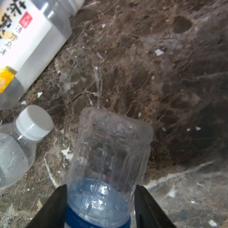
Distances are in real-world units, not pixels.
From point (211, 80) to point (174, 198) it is 111 mm.
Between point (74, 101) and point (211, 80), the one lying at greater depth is point (74, 101).
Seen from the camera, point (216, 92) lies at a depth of 129 mm.
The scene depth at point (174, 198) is 132 mm.
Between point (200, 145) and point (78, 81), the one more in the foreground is point (200, 145).
